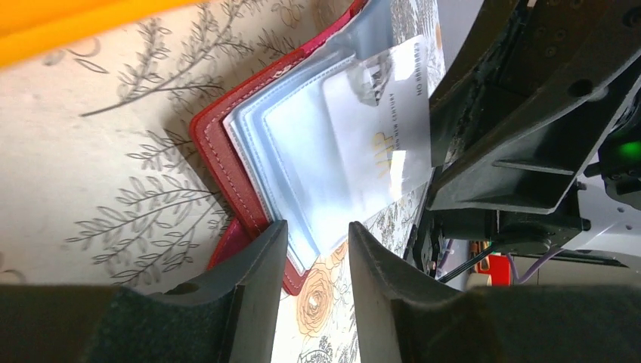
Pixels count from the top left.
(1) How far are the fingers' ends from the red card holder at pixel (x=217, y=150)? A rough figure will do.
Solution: I'd put it at 59 mm.
